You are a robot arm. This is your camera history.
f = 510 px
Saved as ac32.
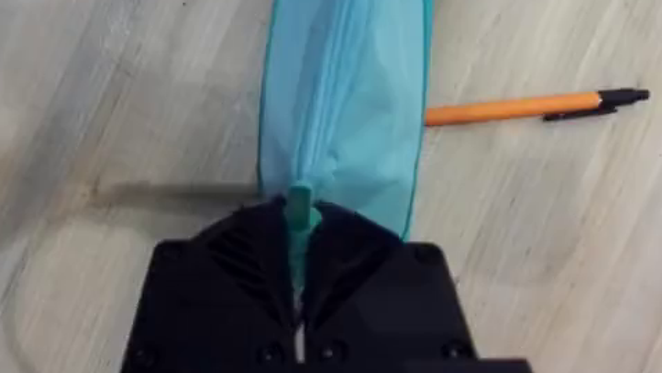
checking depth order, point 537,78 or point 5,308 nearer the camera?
point 5,308

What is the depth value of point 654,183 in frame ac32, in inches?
12.9

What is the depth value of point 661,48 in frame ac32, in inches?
12.8

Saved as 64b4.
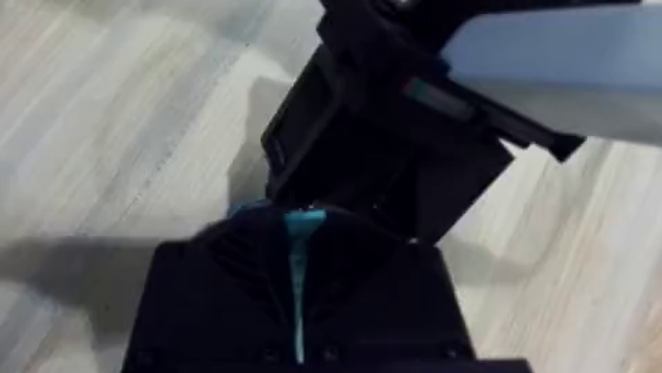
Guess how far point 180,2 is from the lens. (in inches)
12.0

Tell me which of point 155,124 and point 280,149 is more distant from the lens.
point 155,124

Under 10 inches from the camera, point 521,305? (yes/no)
No.

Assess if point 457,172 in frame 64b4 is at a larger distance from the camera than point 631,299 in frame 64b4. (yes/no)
No.

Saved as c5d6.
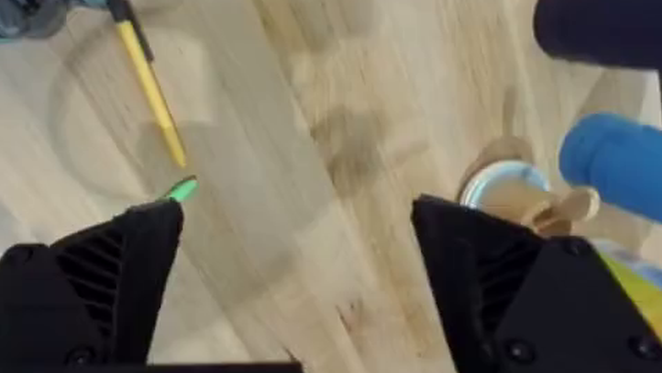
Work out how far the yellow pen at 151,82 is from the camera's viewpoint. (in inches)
13.8

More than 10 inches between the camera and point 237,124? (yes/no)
Yes.

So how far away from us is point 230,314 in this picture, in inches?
17.7

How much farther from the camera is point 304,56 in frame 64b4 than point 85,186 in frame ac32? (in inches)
2.5

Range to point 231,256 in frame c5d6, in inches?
16.9

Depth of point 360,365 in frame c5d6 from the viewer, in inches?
20.3

